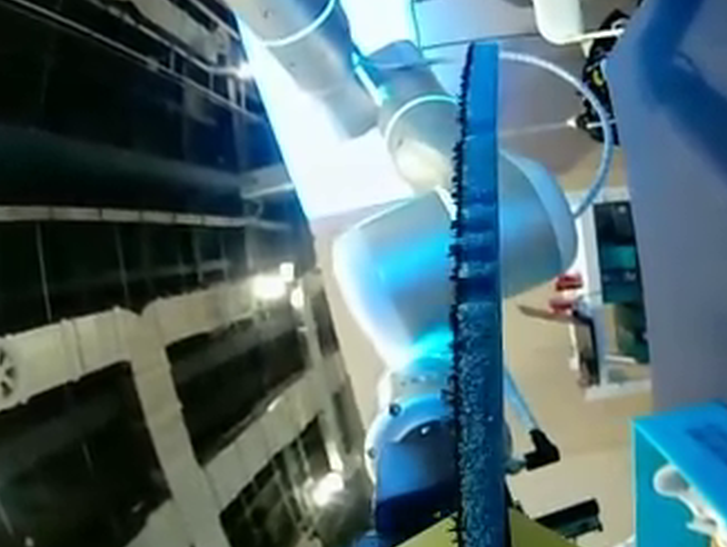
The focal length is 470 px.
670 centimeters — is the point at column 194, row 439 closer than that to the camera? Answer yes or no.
yes
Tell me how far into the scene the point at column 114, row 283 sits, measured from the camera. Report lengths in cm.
Approximately 402.0 centimeters.
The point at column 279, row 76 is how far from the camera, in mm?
Close to 1724 millimeters.
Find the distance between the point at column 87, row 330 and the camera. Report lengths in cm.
Somewhere near 365.3 centimeters.
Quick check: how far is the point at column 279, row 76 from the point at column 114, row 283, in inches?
Approximately 124.4 inches.
